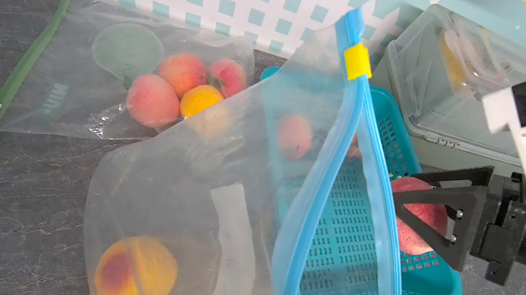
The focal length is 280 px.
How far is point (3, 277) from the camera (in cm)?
29.0
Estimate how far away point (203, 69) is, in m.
0.438
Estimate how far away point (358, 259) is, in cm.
46.2
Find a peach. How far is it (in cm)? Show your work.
Location: (182, 69)
Endpoints: (173, 56), (192, 88)
Size in pixels = sqrt((192 - 173)**2 + (88 - 56)**2) = 37 px
Physical size ~ 6.0 cm
Depth = focal length * physical size / size in pixels = 280 * 6.0 / 37 = 45.4 cm
